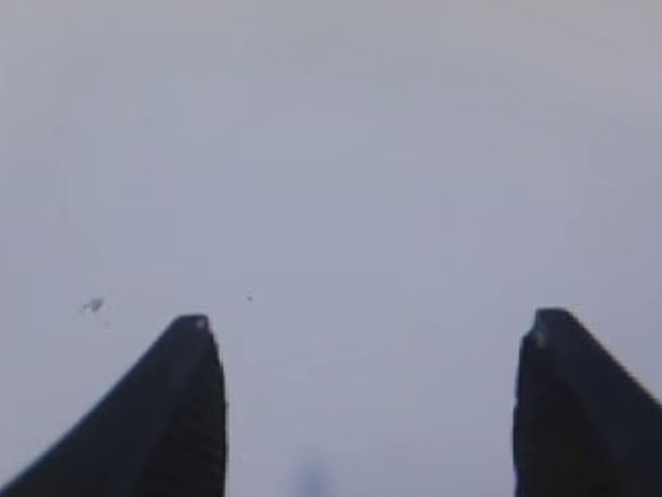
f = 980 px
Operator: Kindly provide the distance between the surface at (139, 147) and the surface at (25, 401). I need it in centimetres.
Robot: 11.3 centimetres
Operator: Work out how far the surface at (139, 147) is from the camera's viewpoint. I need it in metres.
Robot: 0.410 metres
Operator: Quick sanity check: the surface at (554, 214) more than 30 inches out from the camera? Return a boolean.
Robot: False
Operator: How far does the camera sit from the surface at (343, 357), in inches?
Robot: 14.3 inches
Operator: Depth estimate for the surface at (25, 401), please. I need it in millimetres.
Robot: 352 millimetres
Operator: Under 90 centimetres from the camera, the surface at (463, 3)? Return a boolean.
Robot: True
